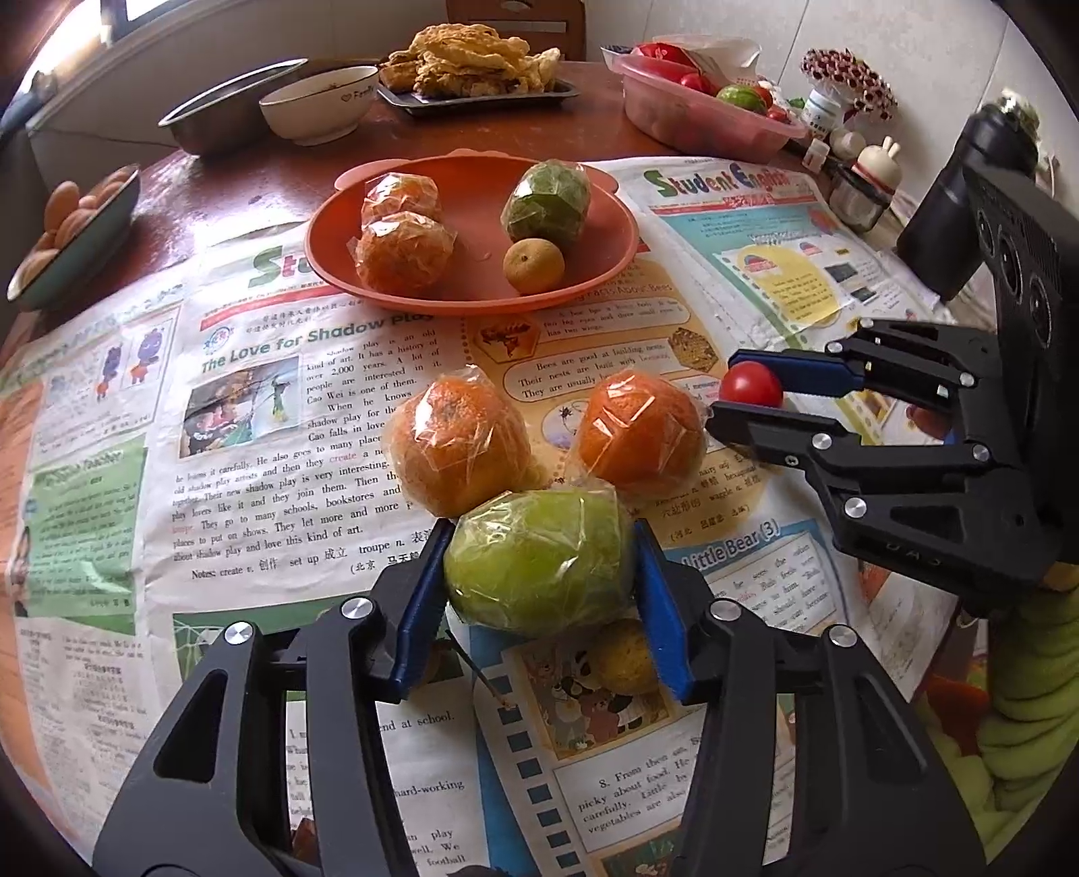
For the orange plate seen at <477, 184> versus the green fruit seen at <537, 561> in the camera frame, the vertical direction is up.
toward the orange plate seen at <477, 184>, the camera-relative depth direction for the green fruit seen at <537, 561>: farther
